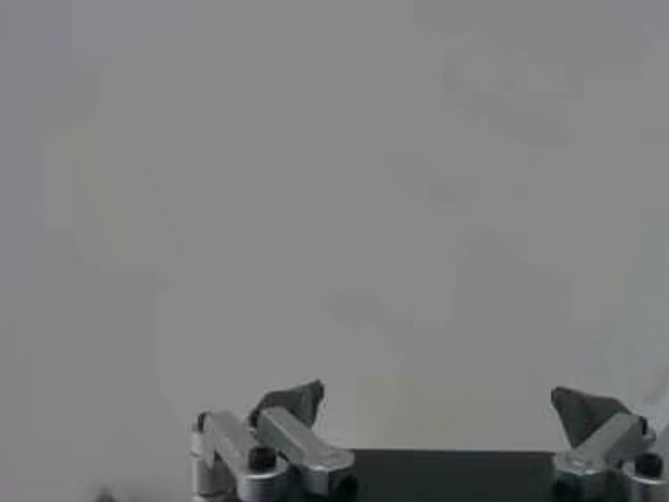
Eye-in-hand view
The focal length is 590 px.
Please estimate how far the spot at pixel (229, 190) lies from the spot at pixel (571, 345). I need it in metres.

0.424

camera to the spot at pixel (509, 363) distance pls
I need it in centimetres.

64.3

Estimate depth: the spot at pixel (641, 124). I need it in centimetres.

57.3

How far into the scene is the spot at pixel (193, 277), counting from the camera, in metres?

0.720

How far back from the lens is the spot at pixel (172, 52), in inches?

26.9

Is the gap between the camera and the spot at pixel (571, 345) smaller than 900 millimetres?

Yep

